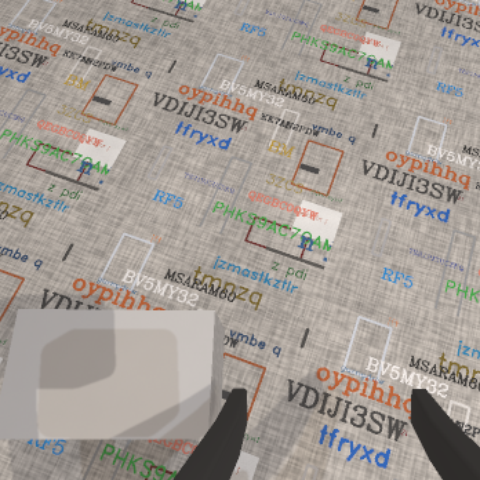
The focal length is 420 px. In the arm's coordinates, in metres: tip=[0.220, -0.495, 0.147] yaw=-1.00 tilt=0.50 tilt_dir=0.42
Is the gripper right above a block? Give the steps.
Block: at (112, 374)
Where the gripper would land: (309, 406)
Gap right in the image ≈ -0.090 m
Gap up in the image ≈ 0.013 m
Image right, in the arm's axes = (cos(yaw), sin(yaw)) = (cos(-1.00), sin(-1.00)) = (0.540, -0.841)
Image up, in the arm's axes = (-sin(yaw), cos(yaw)) = (0.841, 0.540)
Move = gap right * image right + gap up * image up = -0.090 * (0.540, -0.841) + 0.013 * (0.841, 0.540) = (-0.038, 0.083) m
Goal = tip + move = (0.220, -0.495) + (-0.038, 0.083) = (0.182, -0.412) m
Distance to move = sqrt((-0.038)^2 + 0.083^2) = 0.091 m
Lined up (within 0.02 m)? 0.091 >= 0.02, so no
